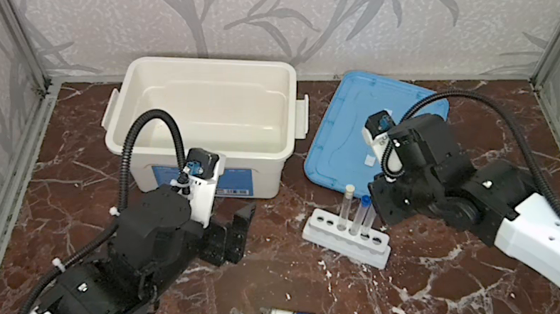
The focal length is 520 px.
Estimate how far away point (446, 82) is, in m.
1.25
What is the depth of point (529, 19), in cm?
116.9
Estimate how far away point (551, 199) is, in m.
0.53
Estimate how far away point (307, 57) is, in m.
1.25
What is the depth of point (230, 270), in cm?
94.5
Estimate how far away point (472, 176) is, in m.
0.56
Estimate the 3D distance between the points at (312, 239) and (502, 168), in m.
0.47
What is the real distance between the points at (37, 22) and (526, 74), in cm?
115.3
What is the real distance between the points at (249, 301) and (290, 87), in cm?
39.5
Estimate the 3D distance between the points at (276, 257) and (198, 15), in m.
0.55
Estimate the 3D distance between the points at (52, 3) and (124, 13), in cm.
15.1
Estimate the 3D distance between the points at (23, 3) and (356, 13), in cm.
72.0
